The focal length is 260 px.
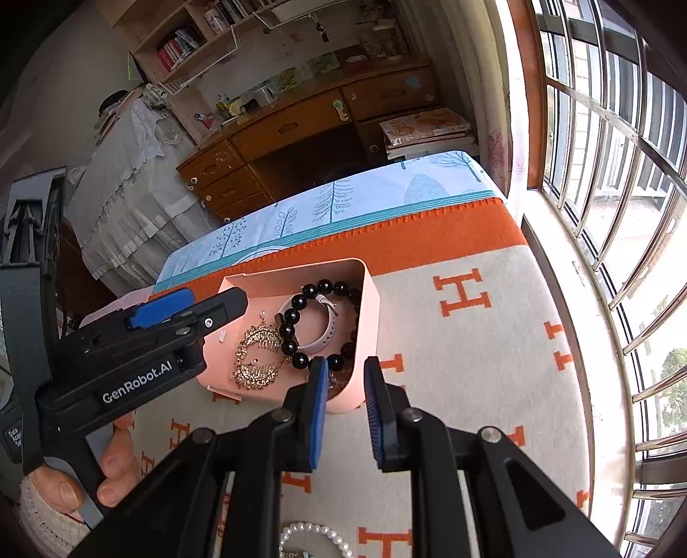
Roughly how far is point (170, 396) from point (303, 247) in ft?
0.942

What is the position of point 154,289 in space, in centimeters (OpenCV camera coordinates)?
(-43.0, -1.5, 48.2)

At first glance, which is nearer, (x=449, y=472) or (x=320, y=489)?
(x=449, y=472)

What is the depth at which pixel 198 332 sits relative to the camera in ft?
0.390

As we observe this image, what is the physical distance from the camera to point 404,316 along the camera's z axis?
23.4cm

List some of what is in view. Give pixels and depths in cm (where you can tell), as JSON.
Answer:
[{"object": "black bead bracelet", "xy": [289, 331]}, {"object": "pearl bracelet", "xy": [314, 535]}, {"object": "pink tray", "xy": [369, 309], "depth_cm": 21.6}, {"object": "blanket", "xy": [472, 344], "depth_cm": 19.6}, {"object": "white watch", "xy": [329, 333], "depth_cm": 23.5}, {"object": "barred window", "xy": [601, 172]}]

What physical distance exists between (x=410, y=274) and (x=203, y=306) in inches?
7.53

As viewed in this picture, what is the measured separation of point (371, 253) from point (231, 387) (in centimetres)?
21.6

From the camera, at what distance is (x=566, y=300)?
47.4 centimetres

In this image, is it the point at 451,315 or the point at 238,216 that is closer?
the point at 451,315

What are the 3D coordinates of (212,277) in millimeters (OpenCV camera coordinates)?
(-217, -30, 392)

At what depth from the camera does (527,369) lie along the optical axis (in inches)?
6.48

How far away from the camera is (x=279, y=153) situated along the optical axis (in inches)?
45.54

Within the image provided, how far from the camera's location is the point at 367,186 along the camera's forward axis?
36.5 cm

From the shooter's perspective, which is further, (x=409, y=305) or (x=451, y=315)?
(x=409, y=305)

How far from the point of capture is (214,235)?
0.479 metres

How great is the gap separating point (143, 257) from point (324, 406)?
1.771 metres

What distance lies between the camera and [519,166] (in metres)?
0.461
